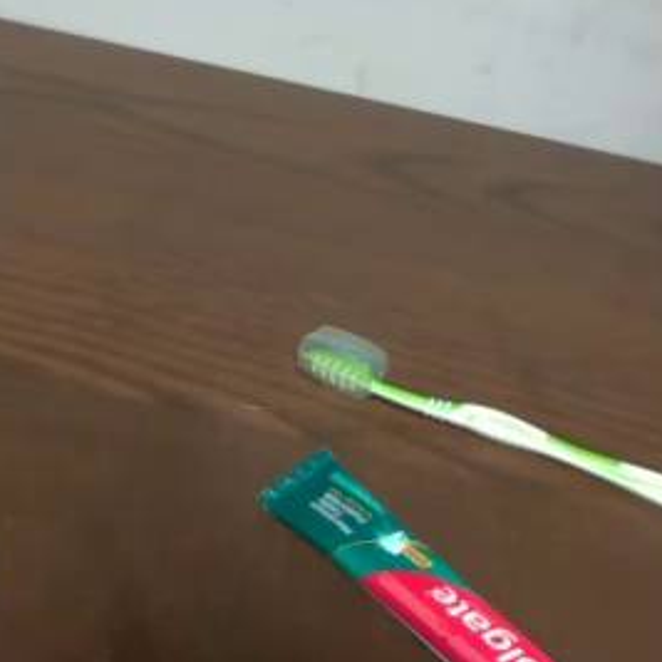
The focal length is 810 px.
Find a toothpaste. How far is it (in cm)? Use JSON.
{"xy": [318, 499], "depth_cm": 29.0}
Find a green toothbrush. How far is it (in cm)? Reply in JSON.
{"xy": [340, 358], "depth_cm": 35.4}
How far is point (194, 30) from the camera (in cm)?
62.1
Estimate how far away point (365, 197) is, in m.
0.499
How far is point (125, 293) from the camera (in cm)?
38.3
